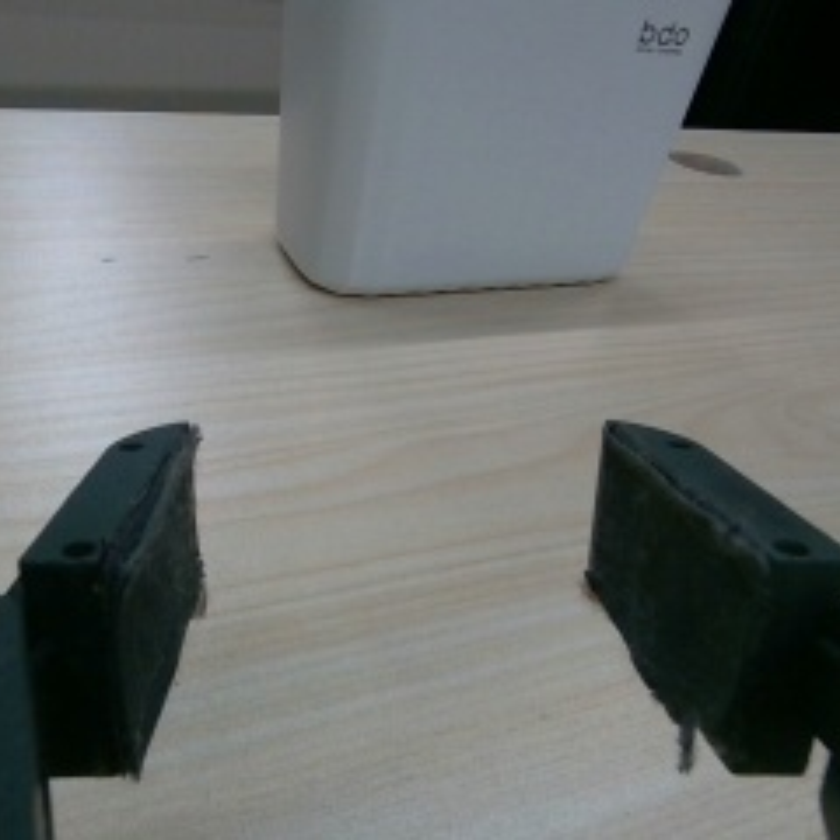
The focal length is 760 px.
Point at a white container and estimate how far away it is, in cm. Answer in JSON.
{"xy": [481, 113], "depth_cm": 24.6}
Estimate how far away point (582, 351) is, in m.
0.27
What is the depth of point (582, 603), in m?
0.17
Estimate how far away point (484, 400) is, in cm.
23.5
